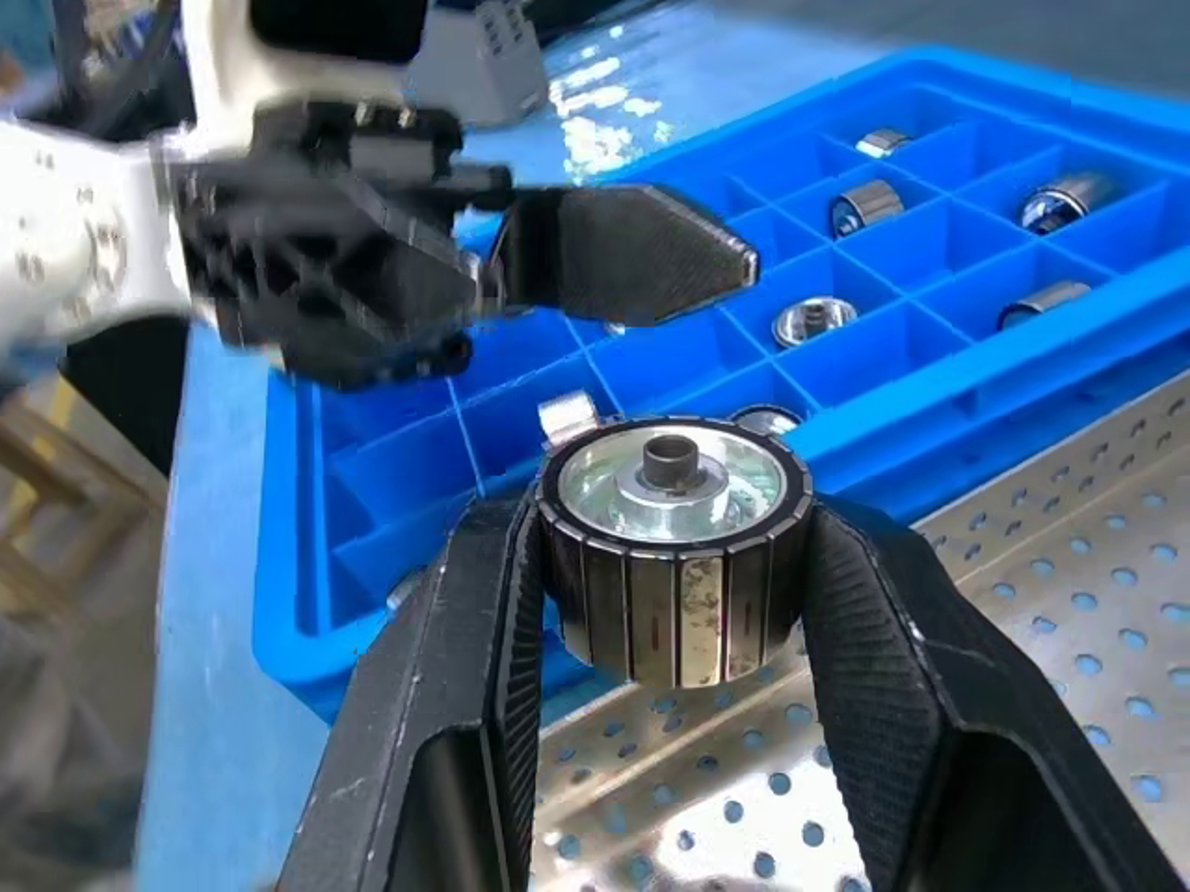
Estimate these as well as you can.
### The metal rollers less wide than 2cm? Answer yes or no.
no

